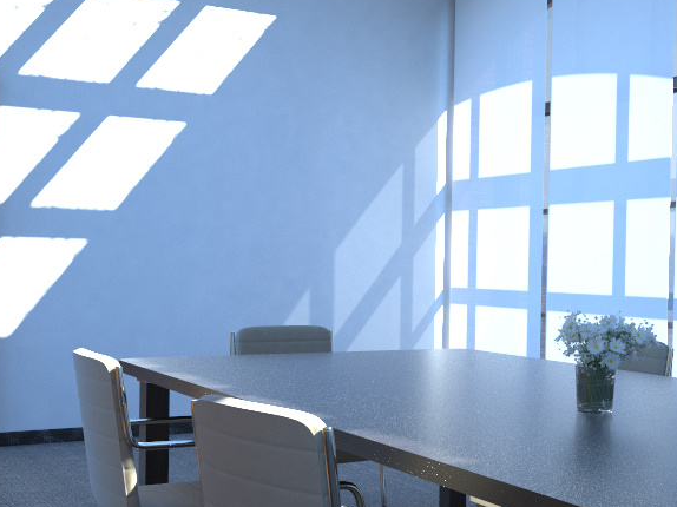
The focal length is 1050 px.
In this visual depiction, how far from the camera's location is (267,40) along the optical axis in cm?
791

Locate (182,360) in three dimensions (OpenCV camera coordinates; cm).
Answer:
(-67, 46, 460)

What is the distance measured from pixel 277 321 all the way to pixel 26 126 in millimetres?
2226

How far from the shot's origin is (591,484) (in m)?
2.03

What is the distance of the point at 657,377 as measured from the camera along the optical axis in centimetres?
404

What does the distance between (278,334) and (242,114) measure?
9.68 ft

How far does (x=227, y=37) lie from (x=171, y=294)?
191 cm

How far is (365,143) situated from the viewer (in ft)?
27.1

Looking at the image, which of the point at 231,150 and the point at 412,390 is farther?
the point at 231,150

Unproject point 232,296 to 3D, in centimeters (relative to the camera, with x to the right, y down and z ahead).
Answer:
(-77, 32, 778)

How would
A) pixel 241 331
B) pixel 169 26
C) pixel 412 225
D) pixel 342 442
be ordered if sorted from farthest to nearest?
pixel 412 225 > pixel 169 26 > pixel 241 331 > pixel 342 442

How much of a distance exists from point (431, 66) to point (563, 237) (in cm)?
210

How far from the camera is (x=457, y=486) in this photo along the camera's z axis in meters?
2.19

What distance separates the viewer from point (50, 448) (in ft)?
22.9

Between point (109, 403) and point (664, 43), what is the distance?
4388 mm

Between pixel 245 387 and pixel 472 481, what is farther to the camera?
pixel 245 387

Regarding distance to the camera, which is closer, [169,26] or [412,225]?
[169,26]

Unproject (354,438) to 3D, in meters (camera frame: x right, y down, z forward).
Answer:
(0.04, 0.46, 2.62)

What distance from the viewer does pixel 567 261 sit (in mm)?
7161

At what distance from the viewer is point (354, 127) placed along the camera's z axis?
823 centimetres

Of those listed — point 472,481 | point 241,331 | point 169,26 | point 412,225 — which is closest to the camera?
point 472,481

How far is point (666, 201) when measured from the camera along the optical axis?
249 inches

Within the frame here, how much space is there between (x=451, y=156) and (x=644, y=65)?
237 cm
